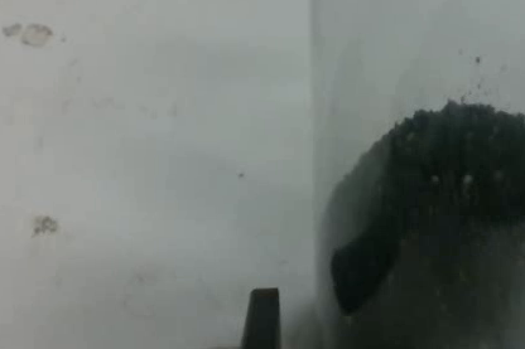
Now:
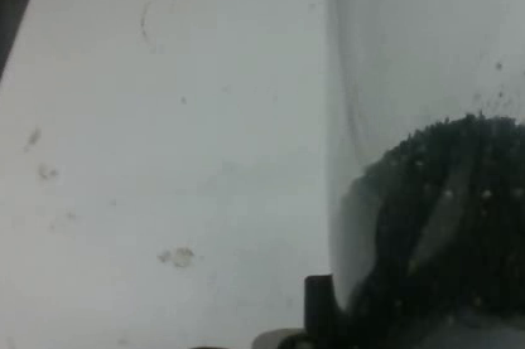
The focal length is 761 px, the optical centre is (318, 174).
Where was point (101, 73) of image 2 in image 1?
out of view
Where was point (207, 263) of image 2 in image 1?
[70, 49]
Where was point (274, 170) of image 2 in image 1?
out of view
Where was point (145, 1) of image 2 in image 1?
out of view
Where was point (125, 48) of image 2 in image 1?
out of view
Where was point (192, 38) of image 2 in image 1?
out of view
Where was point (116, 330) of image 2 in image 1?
out of view
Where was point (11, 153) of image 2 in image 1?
out of view
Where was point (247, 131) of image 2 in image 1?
out of view
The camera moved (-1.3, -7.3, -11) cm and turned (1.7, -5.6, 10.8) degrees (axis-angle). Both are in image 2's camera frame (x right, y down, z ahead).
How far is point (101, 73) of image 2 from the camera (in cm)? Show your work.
Same point in image 1: out of view, so can't triangulate
Depth ≈ 54.0 cm
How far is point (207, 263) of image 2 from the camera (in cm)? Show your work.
Same point in image 1: (70, 49)
Lens distortion: small
Corrected for the turn = (70, 49) rotated by (-1.7, 5.6, -10.8) degrees = (134, 115)
Shift in y = 115 - 263 = -148 px
Pixels from centre = 115 - 174 = -59 px
Depth = (focal length × move down - pixels from centre × move ahead) / shift = (761 × (-7.3) - (-59) × (-11)) / (-148) = (-5555.3 - 649) / (-148) = -6204.3 / (-148) = 41.9 cm
